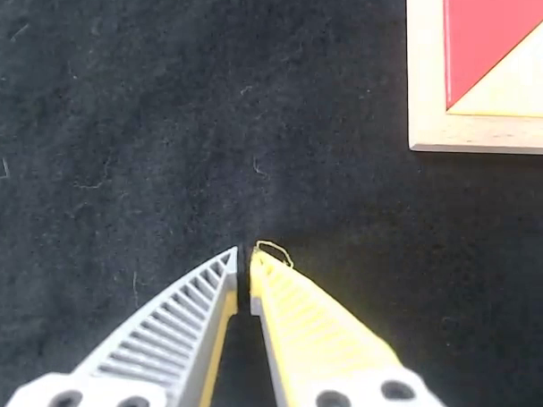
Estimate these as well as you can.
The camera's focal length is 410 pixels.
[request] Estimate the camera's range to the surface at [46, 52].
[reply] ~5.5 inches
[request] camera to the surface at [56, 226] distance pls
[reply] ~5.3 inches
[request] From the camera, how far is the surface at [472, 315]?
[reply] ~5.2 inches
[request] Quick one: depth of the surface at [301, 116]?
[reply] ~5.4 inches
